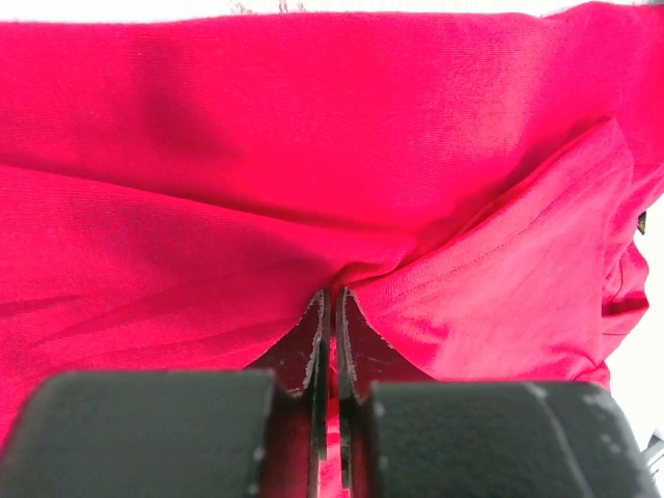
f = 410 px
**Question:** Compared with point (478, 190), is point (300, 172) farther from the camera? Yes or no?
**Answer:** no

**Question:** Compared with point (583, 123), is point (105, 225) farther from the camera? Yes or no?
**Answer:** no

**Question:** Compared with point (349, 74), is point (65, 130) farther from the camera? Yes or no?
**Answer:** no

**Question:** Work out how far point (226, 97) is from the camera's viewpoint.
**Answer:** Its depth is about 11.8 cm.

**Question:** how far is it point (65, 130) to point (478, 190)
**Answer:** It comes to 15.1 cm.

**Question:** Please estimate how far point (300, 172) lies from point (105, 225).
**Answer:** roughly 6.2 cm

